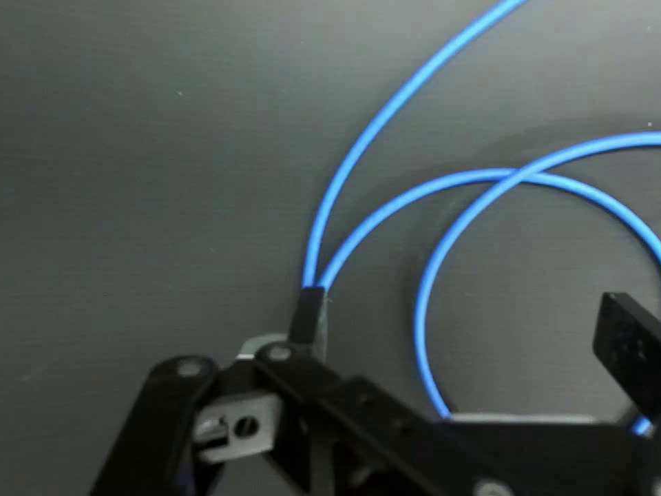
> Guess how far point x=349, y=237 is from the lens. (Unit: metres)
0.264
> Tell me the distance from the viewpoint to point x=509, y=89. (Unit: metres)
0.237
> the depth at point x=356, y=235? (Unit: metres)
0.262
